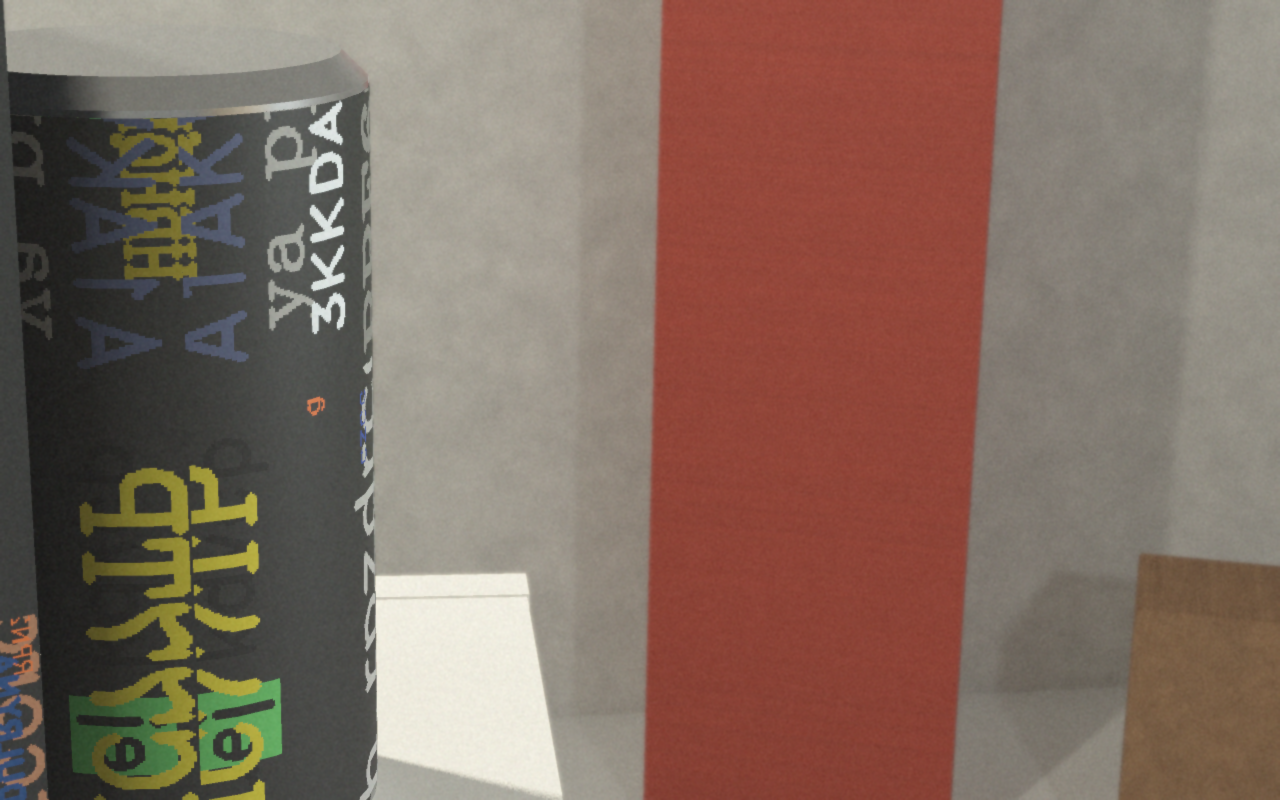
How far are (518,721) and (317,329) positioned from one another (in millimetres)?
105

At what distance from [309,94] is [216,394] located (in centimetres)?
4.4

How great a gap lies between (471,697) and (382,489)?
3021 millimetres

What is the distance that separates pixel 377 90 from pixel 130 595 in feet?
9.763

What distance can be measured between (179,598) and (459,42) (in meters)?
2.979

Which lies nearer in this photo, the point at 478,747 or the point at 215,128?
the point at 215,128

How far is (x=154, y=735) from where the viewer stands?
0.327 meters

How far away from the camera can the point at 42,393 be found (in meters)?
0.314

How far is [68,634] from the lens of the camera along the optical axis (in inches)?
12.72

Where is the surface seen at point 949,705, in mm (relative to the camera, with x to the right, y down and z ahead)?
(418, 413, 3076)

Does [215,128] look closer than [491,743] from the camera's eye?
Yes

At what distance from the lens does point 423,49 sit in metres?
3.239

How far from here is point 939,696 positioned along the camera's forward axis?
3.075m

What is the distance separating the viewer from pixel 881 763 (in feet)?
10.238

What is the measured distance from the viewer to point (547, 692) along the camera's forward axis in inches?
139.77

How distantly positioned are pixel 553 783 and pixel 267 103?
130mm

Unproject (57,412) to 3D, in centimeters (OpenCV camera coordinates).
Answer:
(-8.0, 0.2, 31.4)

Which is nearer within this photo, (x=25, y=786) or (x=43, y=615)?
(x=25, y=786)

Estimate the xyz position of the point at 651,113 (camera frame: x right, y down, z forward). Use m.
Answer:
(0.017, -0.419, 3.325)

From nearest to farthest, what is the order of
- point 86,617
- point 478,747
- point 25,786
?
point 25,786 < point 86,617 < point 478,747

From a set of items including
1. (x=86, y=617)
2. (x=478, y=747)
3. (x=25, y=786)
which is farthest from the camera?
(x=478, y=747)

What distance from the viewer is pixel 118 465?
31.5 centimetres

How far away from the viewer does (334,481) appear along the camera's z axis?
1.098 feet
